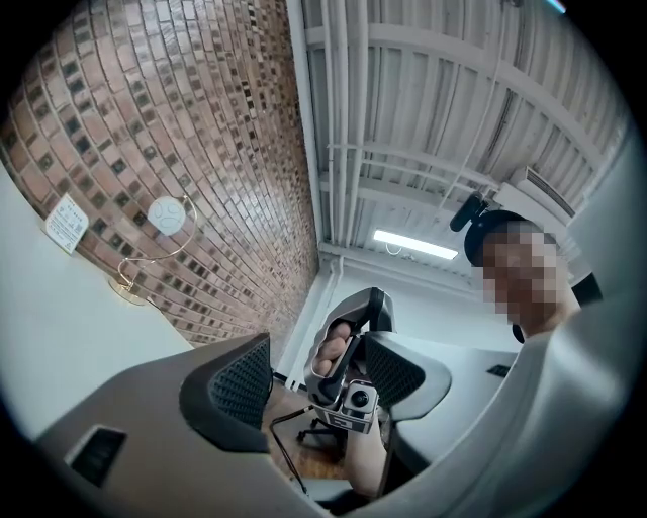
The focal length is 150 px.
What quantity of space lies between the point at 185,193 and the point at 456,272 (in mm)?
4059

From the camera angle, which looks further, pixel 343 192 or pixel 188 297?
pixel 343 192

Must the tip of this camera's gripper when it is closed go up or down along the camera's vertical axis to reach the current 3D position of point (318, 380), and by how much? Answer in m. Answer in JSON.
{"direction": "down", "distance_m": 0.066}

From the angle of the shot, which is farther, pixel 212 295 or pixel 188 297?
pixel 212 295

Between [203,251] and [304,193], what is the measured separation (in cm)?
125.6

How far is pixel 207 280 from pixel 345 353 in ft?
3.030

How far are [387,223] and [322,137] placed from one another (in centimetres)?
168.7

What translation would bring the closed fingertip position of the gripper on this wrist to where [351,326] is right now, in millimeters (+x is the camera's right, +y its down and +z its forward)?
(24, 16, 30)

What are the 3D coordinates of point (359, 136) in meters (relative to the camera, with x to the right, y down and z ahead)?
(0.384, -1.121, 1.202)

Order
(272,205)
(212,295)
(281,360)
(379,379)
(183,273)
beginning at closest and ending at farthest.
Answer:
(379,379) < (183,273) < (212,295) < (272,205) < (281,360)

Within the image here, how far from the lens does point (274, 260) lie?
1.454 metres

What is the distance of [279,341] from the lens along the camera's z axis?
2.227 m

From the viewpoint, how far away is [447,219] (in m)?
1.648

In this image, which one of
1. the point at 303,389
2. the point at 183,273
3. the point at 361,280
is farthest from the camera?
the point at 361,280

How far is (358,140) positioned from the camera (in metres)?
1.240

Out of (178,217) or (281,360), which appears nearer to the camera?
(178,217)

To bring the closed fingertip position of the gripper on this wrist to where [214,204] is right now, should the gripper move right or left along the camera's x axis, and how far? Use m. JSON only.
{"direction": "left", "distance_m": 0.544}

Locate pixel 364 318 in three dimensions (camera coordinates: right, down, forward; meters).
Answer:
(0.044, 0.060, 0.137)

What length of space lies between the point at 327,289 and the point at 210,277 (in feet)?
7.757

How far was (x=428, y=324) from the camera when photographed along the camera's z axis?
255.2 centimetres

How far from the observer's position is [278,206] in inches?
49.51

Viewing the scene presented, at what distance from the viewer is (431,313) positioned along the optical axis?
264.3 centimetres

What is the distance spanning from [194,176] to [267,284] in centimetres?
112.5

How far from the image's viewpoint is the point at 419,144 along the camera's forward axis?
4.368 ft

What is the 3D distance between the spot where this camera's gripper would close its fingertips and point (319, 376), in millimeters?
61

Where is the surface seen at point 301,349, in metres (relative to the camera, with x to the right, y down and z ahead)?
(-0.289, 1.627, 2.384)

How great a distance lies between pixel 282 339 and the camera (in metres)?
2.324
